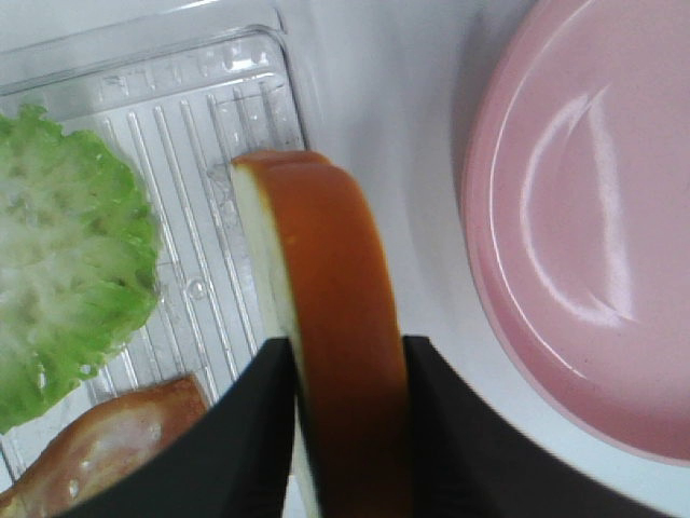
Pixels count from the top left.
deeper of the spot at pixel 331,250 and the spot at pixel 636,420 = the spot at pixel 636,420
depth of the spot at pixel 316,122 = 21.7 cm
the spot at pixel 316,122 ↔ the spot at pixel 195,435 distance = 15.8 cm
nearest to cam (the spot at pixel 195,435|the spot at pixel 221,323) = the spot at pixel 195,435
